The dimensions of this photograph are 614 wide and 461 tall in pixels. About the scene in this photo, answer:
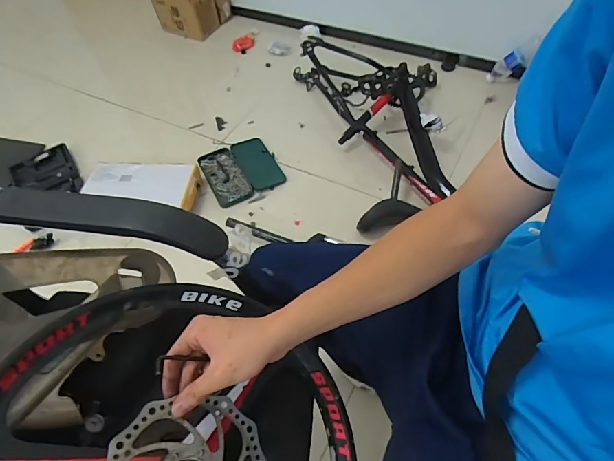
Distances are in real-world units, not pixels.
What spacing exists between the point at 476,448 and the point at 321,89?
1.38 m

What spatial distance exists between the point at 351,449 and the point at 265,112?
1.30 metres

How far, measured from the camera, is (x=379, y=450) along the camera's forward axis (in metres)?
0.84

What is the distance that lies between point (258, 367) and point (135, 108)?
1.53 metres

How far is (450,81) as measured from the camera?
155.0 centimetres

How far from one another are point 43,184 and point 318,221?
0.97 metres

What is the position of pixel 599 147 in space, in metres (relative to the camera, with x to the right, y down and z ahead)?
(0.185, -0.052, 0.248)

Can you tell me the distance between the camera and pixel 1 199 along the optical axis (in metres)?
0.44

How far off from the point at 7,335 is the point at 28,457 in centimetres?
12.8

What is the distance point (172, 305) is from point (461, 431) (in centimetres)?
36.2

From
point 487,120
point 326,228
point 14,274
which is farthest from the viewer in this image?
point 487,120

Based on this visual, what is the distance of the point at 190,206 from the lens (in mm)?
1233

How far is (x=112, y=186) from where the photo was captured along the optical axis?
4.230 feet

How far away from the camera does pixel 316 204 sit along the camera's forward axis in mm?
1281

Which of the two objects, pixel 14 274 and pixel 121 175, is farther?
pixel 121 175

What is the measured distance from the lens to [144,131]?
63.00 inches

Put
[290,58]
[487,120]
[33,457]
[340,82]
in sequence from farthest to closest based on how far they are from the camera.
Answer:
[290,58] > [340,82] > [487,120] > [33,457]

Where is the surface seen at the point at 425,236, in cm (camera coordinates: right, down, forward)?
(11.7, 0.6, 38.7)

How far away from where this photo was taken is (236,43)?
1777 millimetres

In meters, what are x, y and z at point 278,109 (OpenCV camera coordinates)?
(-0.112, -0.479, 1.544)

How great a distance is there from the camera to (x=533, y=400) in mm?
370

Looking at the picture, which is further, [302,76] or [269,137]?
[302,76]

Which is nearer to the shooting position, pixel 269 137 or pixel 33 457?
pixel 33 457
